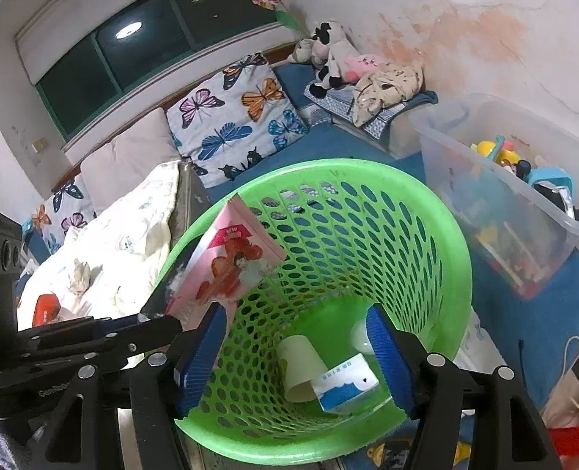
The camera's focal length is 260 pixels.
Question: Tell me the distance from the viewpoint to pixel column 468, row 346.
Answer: 34.9 cm.

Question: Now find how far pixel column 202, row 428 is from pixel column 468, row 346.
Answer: 44.1 cm.

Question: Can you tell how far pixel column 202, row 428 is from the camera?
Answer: 12.4 cm.

